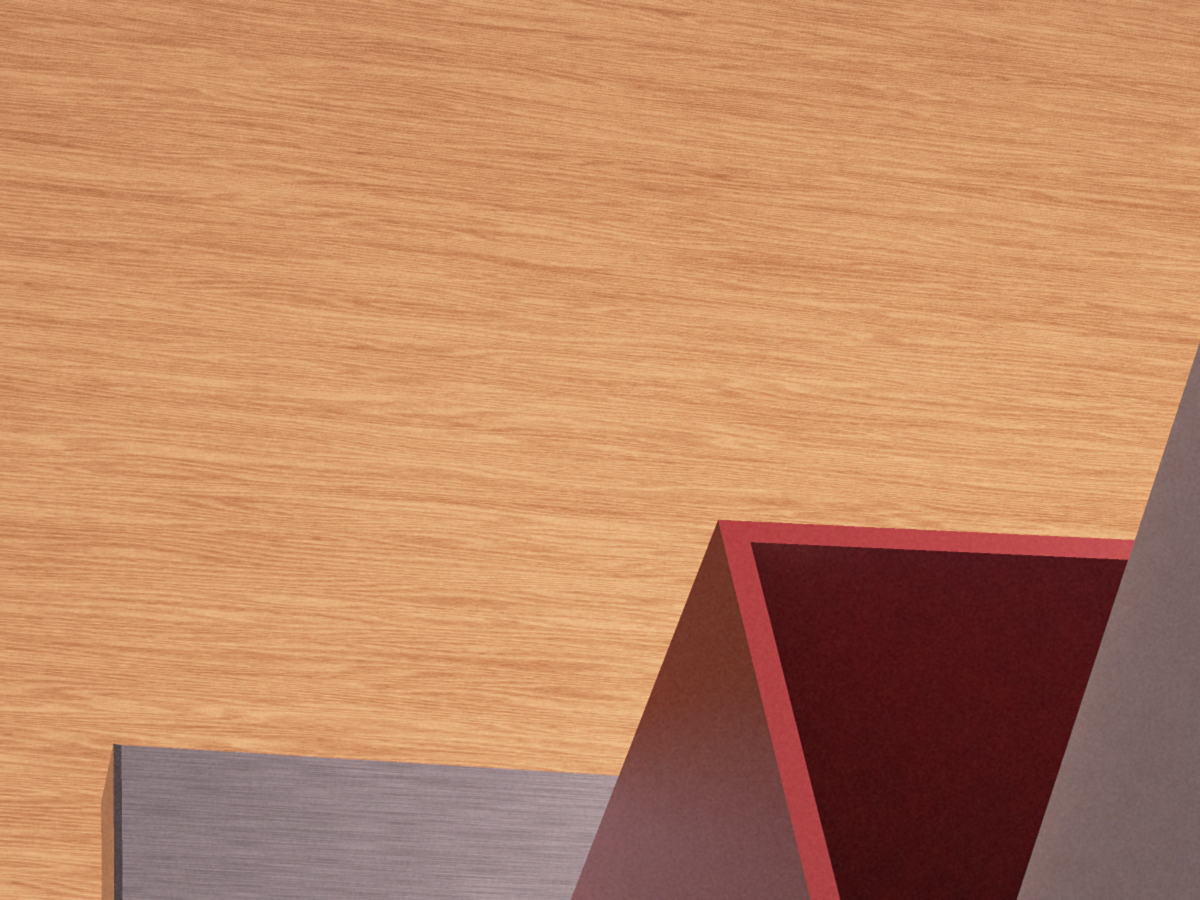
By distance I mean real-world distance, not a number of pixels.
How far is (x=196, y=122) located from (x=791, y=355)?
0.50m

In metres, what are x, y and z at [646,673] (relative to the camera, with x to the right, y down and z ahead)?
(0.032, 0.155, 2.191)

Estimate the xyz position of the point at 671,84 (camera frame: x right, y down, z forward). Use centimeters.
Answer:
(6.0, -30.9, 266.7)

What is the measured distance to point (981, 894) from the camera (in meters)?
0.85

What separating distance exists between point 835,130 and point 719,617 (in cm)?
198.4

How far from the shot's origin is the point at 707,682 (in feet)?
2.40

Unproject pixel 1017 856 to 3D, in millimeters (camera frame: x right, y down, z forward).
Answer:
(111, 108, 838)

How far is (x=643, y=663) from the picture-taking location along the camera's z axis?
219.7 cm

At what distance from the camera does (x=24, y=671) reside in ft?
6.76

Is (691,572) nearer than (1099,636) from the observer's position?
No

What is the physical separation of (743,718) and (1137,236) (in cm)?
202.9

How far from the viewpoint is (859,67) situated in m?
2.75

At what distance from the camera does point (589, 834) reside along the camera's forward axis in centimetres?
87.6

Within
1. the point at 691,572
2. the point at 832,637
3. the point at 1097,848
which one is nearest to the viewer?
the point at 1097,848

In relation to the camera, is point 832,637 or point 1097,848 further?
point 832,637

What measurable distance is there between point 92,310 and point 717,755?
1.65 m

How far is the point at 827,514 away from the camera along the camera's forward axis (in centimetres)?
234.6

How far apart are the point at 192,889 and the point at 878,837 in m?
0.18

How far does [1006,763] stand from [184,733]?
4.299ft

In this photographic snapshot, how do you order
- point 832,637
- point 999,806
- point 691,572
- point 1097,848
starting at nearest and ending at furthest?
point 1097,848 < point 832,637 < point 999,806 < point 691,572

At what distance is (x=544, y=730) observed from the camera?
2133 millimetres

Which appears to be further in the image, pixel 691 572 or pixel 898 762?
pixel 691 572

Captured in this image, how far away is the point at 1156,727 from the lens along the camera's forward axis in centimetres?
25.0
